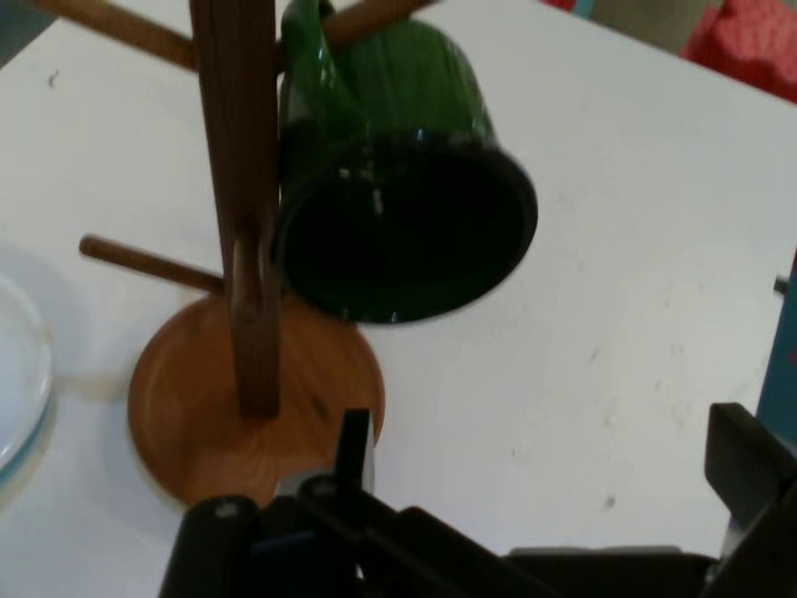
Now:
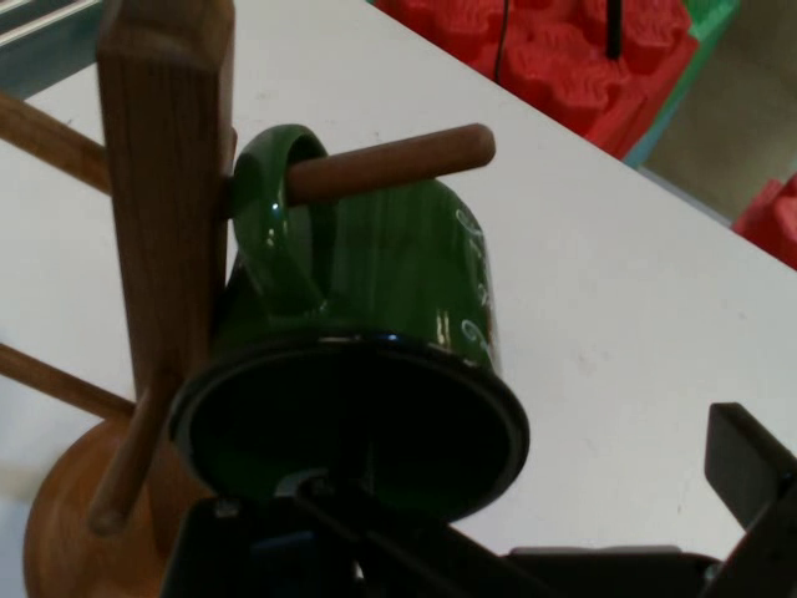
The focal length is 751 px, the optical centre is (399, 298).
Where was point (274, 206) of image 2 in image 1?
[320, 51]
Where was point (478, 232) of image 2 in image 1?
[468, 62]
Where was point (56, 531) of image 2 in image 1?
[153, 414]
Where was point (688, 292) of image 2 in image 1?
[646, 119]
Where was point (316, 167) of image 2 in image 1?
[345, 18]
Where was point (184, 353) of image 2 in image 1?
[259, 203]
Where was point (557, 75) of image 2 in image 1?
out of view
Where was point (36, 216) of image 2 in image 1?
[50, 163]
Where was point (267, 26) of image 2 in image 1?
out of view
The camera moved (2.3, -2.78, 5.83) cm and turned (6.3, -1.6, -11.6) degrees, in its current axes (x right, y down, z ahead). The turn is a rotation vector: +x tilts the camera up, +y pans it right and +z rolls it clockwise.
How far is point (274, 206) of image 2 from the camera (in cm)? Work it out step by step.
Match in image 1: (320, 51)
Lens distortion: small
Without the rotation = (320, 51) rotated by (-6.3, 1.6, 11.6) degrees = (385, 131)
Shift in x = 385 - 274 = 111 px
Pixels from centre = 385 - 399 = -14 px
Depth = (focal length × move right - pixels from centre × move ahead) / shift = (751 × 2.3 - (-14) × 5.83) / 111 = (1727.3 - (-81.62)) / 111 = 1808.92 / 111 = 16.3 cm
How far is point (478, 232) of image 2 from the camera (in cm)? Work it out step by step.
Match in image 1: (468, 62)
Lens distortion: small
Without the rotation = (468, 62) rotated by (-6.3, 1.6, 11.6) degrees = (524, 169)
Shift in y = 169 - 232 = -63 px
Pixels from centre = 169 - 298 = -129 px
Depth = (focal length × move down - pixels from centre × move ahead) / shift = (751 × (-2.78) - (-129) × 5.83) / (-63) = (-2087.78 - (-752.07)) / (-63) = -1335.71 / (-63) = 21.2 cm
